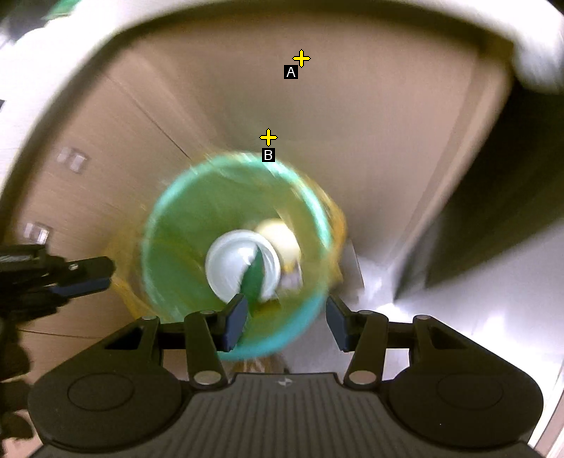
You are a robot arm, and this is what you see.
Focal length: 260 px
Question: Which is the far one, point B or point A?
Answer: point B

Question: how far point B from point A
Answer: about 15.9 centimeters

